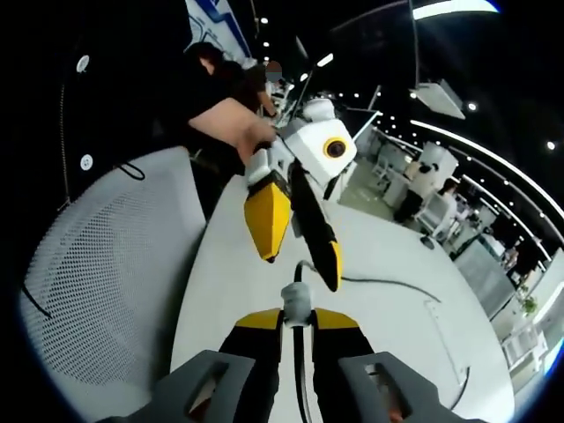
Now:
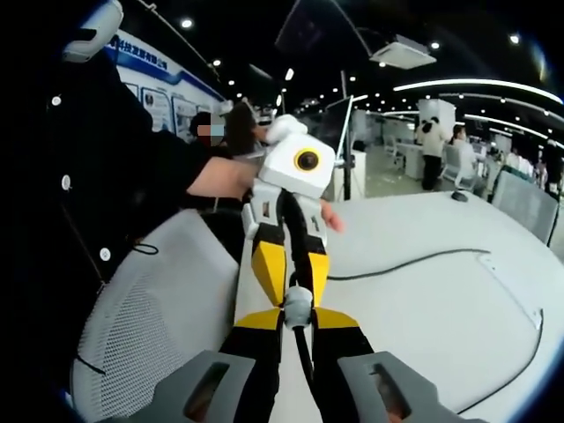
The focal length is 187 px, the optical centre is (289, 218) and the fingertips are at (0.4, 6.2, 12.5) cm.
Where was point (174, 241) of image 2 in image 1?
[157, 174]
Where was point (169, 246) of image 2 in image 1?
[152, 178]
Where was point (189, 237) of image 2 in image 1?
[172, 177]
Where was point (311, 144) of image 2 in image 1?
[345, 136]
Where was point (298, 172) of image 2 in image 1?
[321, 154]
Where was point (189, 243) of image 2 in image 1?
[170, 183]
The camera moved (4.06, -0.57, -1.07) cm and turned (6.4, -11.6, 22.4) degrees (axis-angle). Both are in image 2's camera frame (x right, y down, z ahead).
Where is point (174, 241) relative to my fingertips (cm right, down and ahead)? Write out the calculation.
Same point in image 1: (157, 174)
Lens distortion: too large to triangulate
Estimated depth ≈ 27.0 cm
Right of the camera ≈ -19.5 cm
Down from the camera ≈ 3.8 cm
Offset = (right, down, depth) - fingertips = (-19.5, 3.8, 27.0) - (0.4, 6.2, 12.5) = (-19.9, -2.4, 14.5) cm
If I closed now, would that point be between the fingertips? no
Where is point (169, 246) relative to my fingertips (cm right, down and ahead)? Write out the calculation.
Same point in image 1: (152, 178)
Lens distortion: too large to triangulate
Estimated depth ≈ 25.7 cm
Right of the camera ≈ -19.6 cm
Down from the camera ≈ 4.5 cm
Offset = (right, down, depth) - fingertips = (-19.6, 4.5, 25.7) - (0.4, 6.2, 12.5) = (-20.0, -1.7, 13.2) cm
If I closed now, would that point be between the fingertips? no
